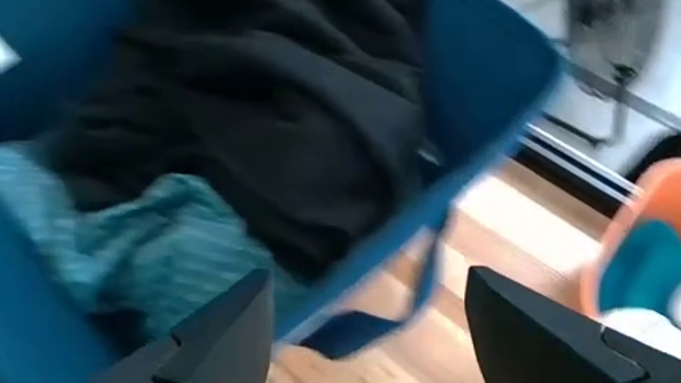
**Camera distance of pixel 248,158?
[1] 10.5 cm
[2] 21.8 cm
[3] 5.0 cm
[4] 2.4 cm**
2

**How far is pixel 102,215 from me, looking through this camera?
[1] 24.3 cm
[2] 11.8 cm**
1

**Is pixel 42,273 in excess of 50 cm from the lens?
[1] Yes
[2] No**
2

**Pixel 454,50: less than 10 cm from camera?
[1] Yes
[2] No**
2

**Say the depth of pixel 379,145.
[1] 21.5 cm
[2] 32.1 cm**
1

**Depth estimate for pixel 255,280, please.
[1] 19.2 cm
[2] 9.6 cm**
2

